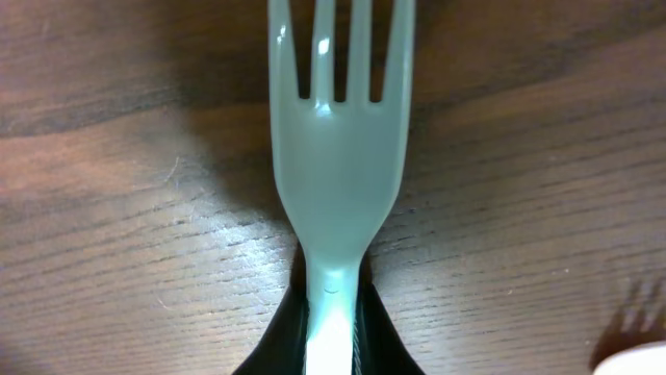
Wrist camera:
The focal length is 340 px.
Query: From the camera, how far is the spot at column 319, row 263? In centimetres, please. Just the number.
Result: 7.9
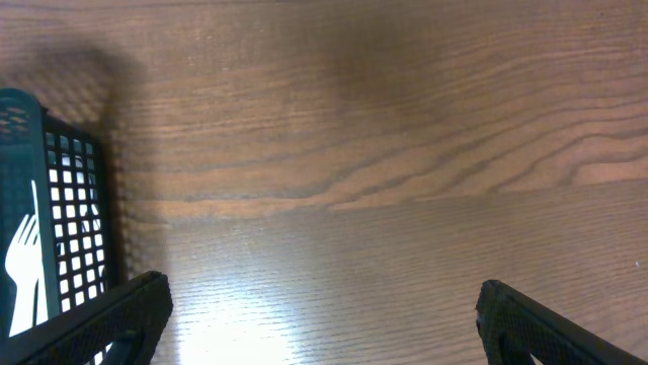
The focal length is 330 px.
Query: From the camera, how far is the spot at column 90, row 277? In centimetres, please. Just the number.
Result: 24.9
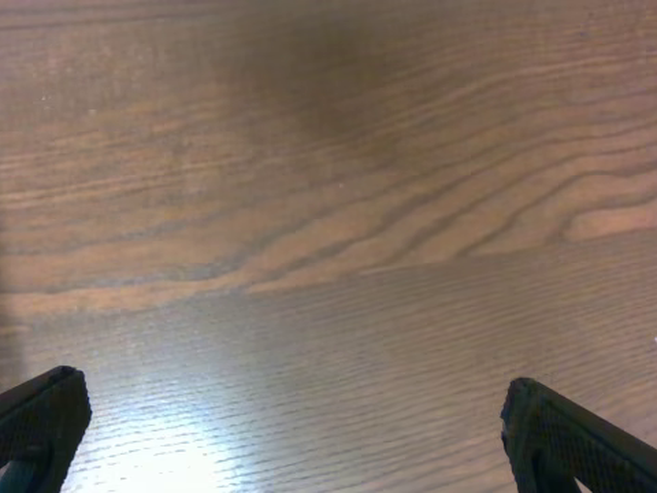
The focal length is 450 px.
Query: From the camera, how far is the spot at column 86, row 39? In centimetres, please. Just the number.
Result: 28.1
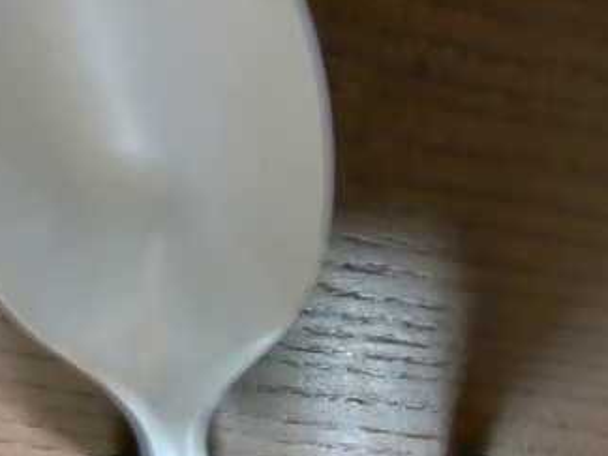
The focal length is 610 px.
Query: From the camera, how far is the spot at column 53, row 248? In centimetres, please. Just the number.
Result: 6.9
